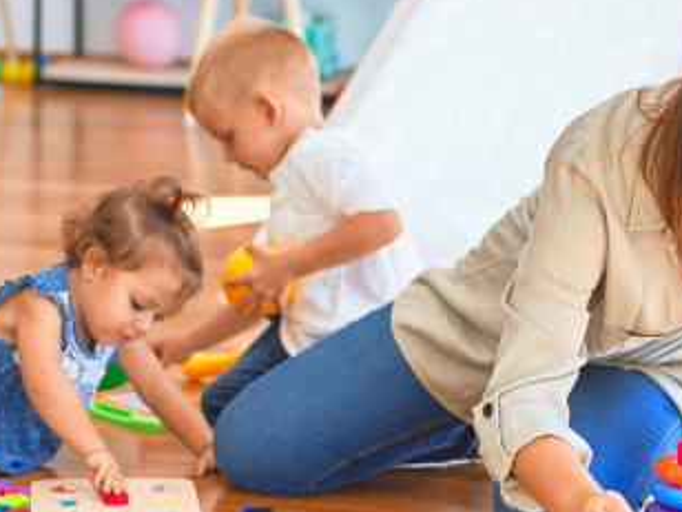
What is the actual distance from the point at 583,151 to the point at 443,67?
125 centimetres

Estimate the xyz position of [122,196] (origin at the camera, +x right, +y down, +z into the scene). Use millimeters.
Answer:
(-260, -71, 2438)

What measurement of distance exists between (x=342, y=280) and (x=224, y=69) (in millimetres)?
327

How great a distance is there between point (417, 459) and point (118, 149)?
2.75 meters

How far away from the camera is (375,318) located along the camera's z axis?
7.93 feet

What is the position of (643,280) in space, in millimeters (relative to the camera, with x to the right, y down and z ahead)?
(304, 24, 2009)

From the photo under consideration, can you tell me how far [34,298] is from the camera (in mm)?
2460

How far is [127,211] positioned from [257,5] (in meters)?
4.10

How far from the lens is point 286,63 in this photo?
2.72 m

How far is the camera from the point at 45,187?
4.55 meters

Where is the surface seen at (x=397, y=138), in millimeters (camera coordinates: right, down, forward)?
(91, -186, 3197)

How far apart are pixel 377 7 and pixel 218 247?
2.62 metres

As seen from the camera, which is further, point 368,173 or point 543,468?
point 368,173

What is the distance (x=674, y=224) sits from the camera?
1.92m

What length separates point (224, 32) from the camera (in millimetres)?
2777

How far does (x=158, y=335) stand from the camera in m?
3.09

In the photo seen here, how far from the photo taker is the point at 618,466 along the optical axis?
2.13 m

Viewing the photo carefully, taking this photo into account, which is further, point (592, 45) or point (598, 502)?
point (592, 45)

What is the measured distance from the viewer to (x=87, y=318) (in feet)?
8.18

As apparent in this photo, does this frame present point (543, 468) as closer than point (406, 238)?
Yes

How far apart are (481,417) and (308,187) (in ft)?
2.82
